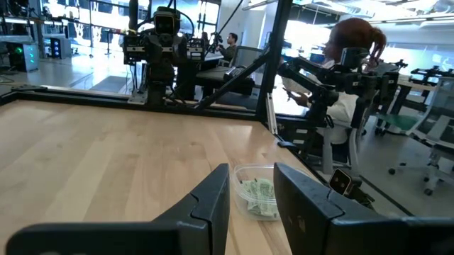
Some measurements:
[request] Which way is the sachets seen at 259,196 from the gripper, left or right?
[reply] Right, no doubt.
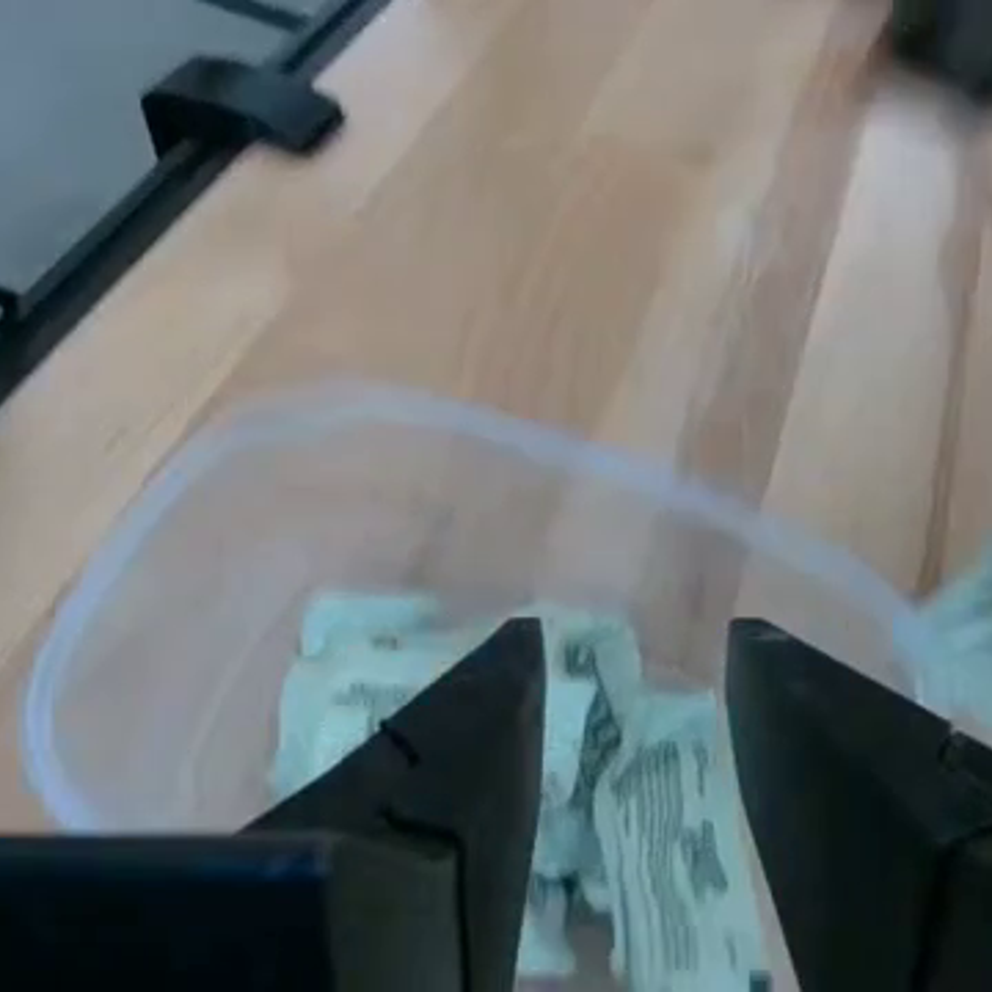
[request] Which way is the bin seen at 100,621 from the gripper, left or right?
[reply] Left, no doubt.
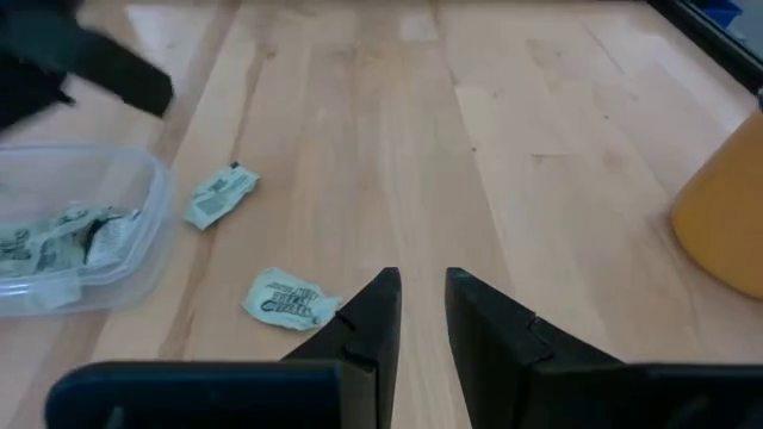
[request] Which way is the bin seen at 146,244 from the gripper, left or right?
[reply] Left, no doubt.
